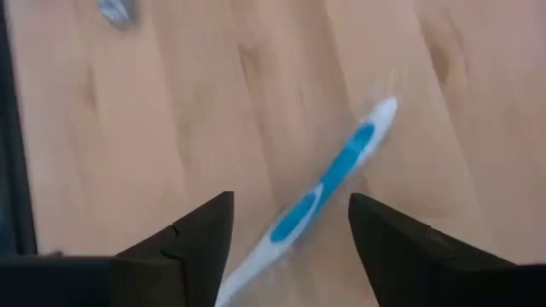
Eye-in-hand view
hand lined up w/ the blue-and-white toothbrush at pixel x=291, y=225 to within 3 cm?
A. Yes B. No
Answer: A. Yes
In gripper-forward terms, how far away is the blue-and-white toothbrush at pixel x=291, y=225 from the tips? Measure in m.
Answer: 0.009 m
